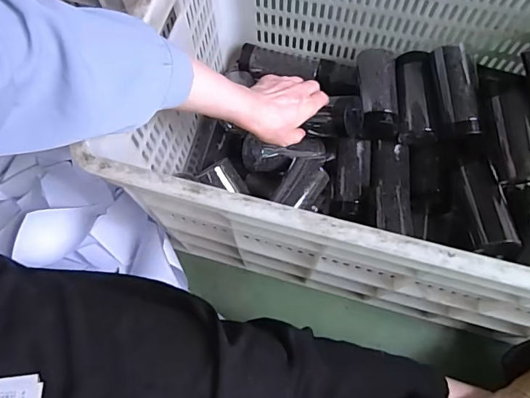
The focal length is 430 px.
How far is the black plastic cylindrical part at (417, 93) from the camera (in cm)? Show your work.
Opposite edges: (410, 52), (418, 144)
Actual span: about 15.3 cm
Span in the image = sqrt((418 - 410)^2 + (144 - 52)^2) = 92 px
Distance from the camera = focal length * actual span / span in the image = 430 * 15.3 / 92 = 71.5 cm
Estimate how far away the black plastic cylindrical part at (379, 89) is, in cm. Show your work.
Opposite edges: (375, 49), (380, 140)
Actual span: about 15.5 cm
Span in the image = sqrt((380 - 375)^2 + (140 - 49)^2) = 91 px
Distance from the camera = focal length * actual span / span in the image = 430 * 15.5 / 91 = 73.2 cm
